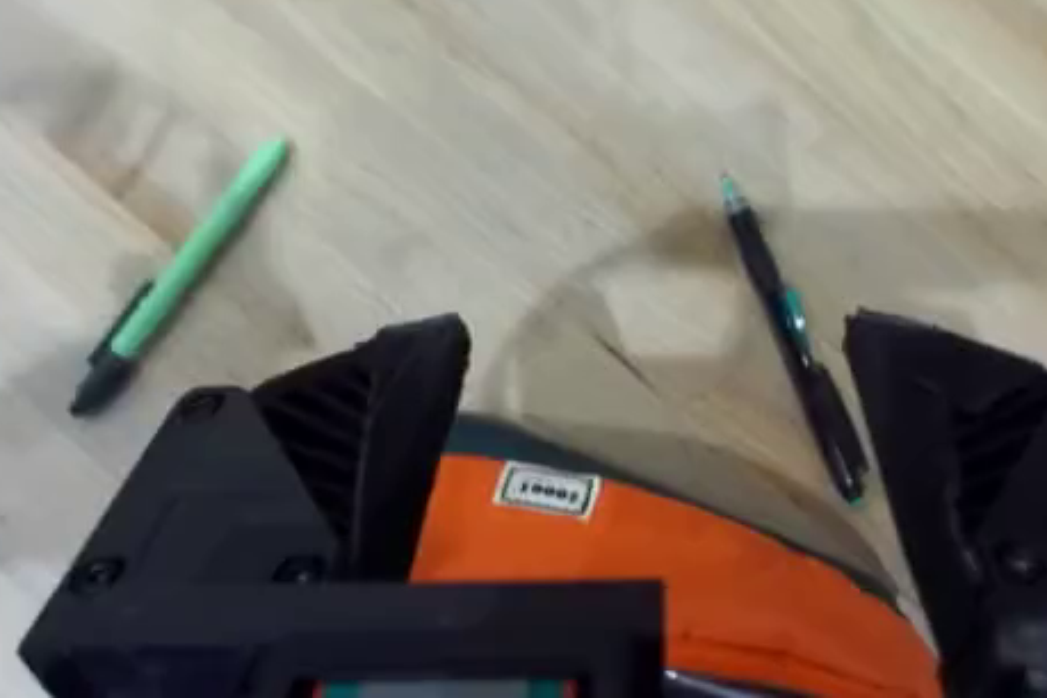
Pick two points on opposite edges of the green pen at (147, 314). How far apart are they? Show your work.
Actual size ≈ 14.6 cm
Edge pixels: (77, 413), (274, 139)
Size in pixels = √((274 - 77)² + (413 - 139)²) = 337 px
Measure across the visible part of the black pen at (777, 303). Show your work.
Actual size ≈ 14.5 cm
Edge pixels: (723, 176), (861, 497)
Size in pixels = √((861 - 723)² + (497 - 176)²) = 349 px
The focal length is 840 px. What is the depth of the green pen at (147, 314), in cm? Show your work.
Distance = focal length · actual size / size in pixels = 840 · 14.6 / 337 = 36.4 cm
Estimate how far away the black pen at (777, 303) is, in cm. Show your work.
Distance = focal length · actual size / size in pixels = 840 · 14.5 / 349 = 34.9 cm
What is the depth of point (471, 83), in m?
0.355
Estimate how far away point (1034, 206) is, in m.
0.347
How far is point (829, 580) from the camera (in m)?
0.306
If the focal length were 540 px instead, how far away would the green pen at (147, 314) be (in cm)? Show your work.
Distance = focal length · actual size / size in pixels = 540 · 14.6 / 337 = 23.4 cm
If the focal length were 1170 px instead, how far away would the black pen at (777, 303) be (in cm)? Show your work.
Distance = focal length · actual size / size in pixels = 1170 · 14.5 / 349 = 48.6 cm
